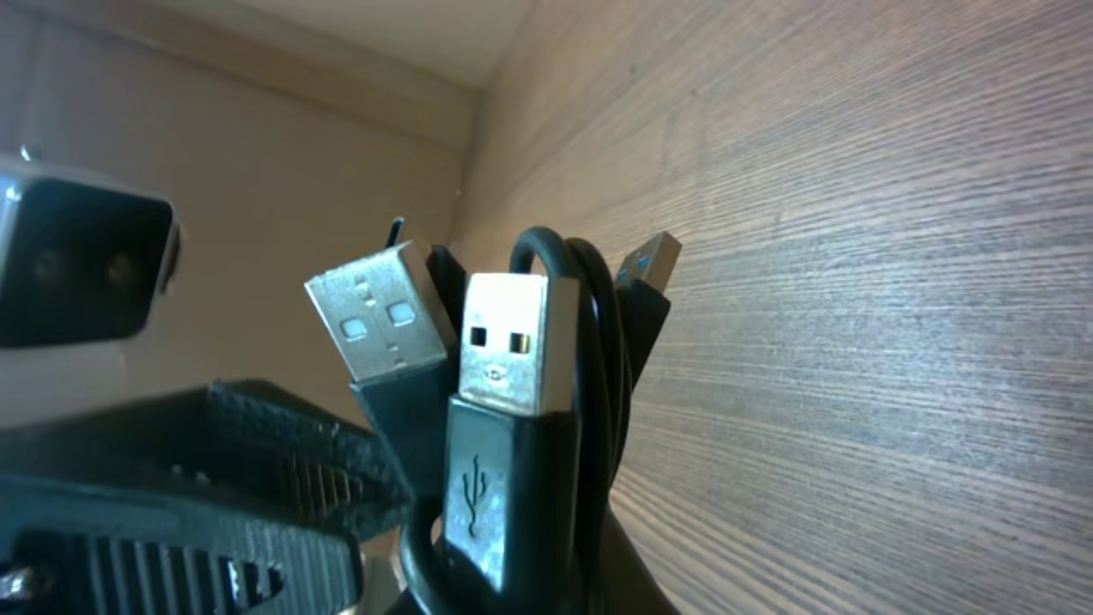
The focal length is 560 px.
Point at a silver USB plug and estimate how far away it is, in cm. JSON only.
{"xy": [518, 344], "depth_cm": 7.6}
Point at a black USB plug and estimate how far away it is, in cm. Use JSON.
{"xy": [514, 426], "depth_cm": 7.0}
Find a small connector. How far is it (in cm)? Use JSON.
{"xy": [651, 262], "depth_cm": 12.2}
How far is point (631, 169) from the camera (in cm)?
38.7
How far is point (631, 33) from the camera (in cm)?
43.2
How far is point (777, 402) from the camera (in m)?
0.227
